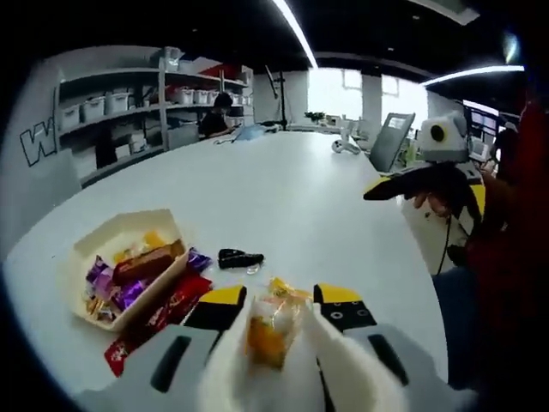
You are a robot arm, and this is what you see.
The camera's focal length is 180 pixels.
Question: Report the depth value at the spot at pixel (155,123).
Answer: ~218.5 centimetres

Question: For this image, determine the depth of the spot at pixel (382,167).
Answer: ~80.5 centimetres

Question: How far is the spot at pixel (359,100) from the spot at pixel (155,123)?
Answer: ~518.7 centimetres

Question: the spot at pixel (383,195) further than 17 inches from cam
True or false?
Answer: false

